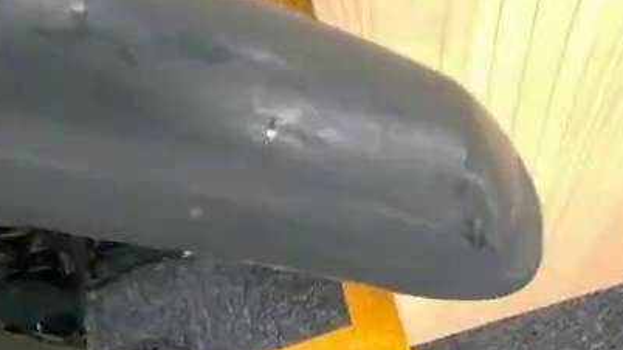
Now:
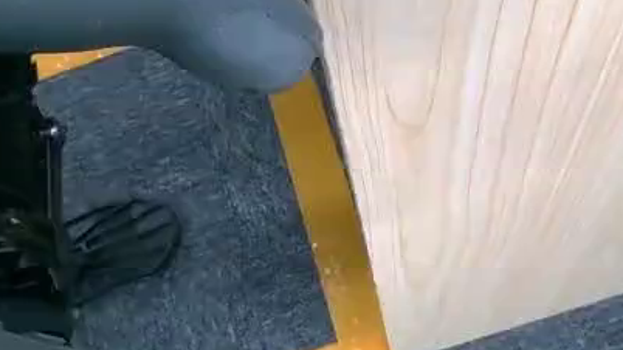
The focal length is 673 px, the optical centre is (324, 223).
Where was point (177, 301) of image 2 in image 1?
[194, 282]
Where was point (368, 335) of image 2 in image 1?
[383, 317]
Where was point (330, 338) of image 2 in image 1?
[345, 320]
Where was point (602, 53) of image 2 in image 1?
[614, 34]
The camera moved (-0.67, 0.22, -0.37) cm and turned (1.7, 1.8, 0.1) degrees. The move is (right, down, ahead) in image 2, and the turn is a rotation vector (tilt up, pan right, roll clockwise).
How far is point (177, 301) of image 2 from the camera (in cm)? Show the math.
Match in image 1: (194, 282)
Lens distortion: small
Corrected for the turn = (194, 282) rotated by (-1.7, -1.8, -0.1) degrees = (172, 303)
Shift in x = 172 − 177 = -5 px, too small to triangulate
Estimated depth ≈ 81.2 cm
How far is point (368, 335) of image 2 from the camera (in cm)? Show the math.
Match in image 1: (383, 317)
Lens distortion: small
Corrected for the turn = (383, 317) rotated by (-1.7, -1.8, -0.1) degrees = (362, 337)
Shift in x = 362 − 368 = -6 px, too small to triangulate
Estimated depth ≈ 78.1 cm
